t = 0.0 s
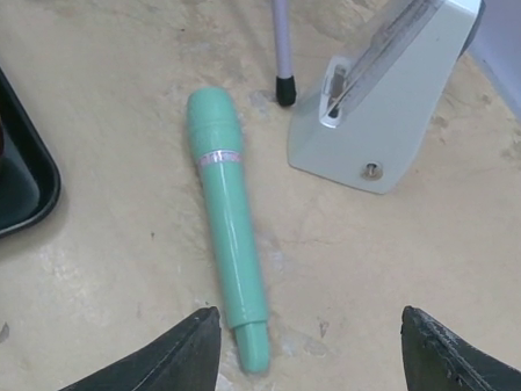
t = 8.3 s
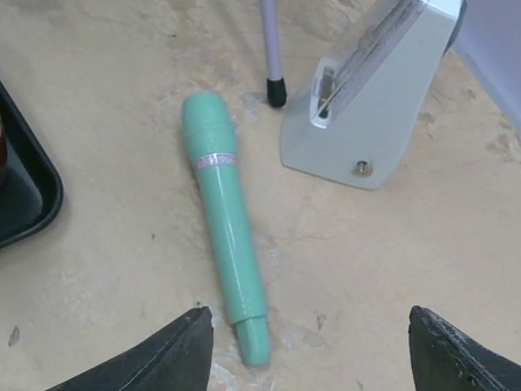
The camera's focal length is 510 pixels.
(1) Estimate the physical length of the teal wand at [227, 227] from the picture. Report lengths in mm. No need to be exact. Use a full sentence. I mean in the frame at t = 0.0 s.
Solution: The span of the teal wand at [227, 227] along its longest direction is 231 millimeters.
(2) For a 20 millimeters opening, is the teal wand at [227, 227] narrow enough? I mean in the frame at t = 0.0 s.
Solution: nope
